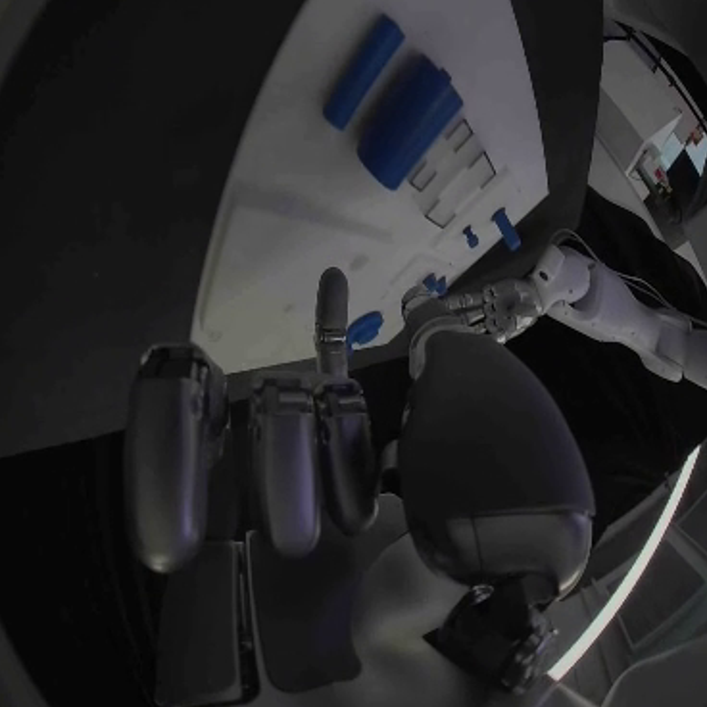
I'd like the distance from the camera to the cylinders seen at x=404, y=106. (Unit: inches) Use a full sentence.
Along the camera's viewing axis, the cylinders seen at x=404, y=106 is 4.2 inches out.
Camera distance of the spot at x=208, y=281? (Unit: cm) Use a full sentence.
The depth of the spot at x=208, y=281 is 17.1 centimetres.
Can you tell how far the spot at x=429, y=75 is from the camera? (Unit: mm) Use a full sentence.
The depth of the spot at x=429, y=75 is 94 millimetres.
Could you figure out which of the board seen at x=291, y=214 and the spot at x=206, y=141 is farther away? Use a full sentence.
Seen from the camera, of the board seen at x=291, y=214 and the spot at x=206, y=141 the further one is the board seen at x=291, y=214.
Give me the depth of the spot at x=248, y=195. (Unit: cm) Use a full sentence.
The distance from the camera to the spot at x=248, y=195 is 13.5 centimetres.
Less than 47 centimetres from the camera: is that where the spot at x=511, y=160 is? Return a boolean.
True
